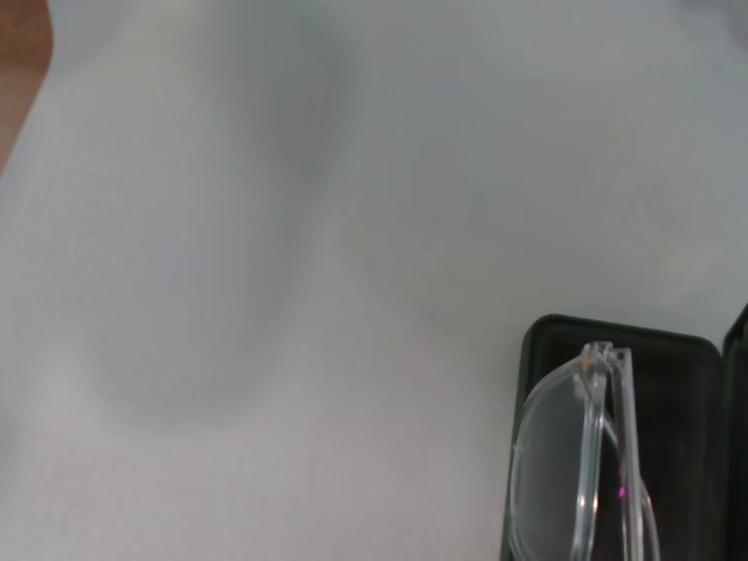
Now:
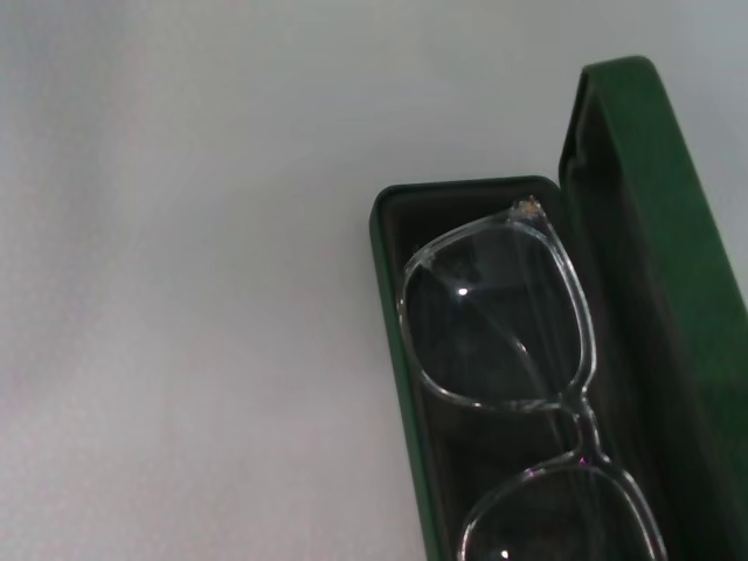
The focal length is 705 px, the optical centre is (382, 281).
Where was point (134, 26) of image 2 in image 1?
[356, 124]
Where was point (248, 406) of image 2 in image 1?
[379, 491]
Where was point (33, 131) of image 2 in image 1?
[257, 211]
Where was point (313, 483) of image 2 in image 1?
out of view
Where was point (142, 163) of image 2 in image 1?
[337, 253]
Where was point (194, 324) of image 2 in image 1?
[350, 407]
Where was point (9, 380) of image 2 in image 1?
[202, 423]
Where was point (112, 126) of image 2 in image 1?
[320, 216]
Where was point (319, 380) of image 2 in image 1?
[444, 484]
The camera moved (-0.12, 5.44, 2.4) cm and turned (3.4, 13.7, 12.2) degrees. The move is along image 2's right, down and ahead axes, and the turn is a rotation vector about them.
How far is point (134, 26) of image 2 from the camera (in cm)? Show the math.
Same point in image 1: (356, 124)
Lens distortion: small
Corrected for the turn = (356, 124) rotated by (-3.4, -13.7, -12.2) degrees = (155, 189)
Parallax in y = 189 - 26 = 163 px
Pixels from centre = 189 - 281 = -92 px
Depth = (focal length · move down - pixels from centre · move ahead) / parallax = (705 · 5.44 - (-92) · 2.4) / 163 = (3835.2 - (-220.8)) / 163 = 4056 / 163 = 24.9 cm
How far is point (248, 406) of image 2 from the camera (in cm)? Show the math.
Same point in image 1: (379, 491)
Lens distortion: small
Corrected for the turn = (379, 491) rotated by (-3.4, -13.7, -12.2) degrees = (258, 557)
Parallax in y = 557 - 406 = 151 px
Pixels from centre = 557 - 281 = 276 px
Depth = (focal length · move down - pixels from centre · move ahead) / parallax = (705 · 5.44 - 276 · 2.4) / 151 = (3835.2 - 662.4) / 151 = 3172.8 / 151 = 21.0 cm
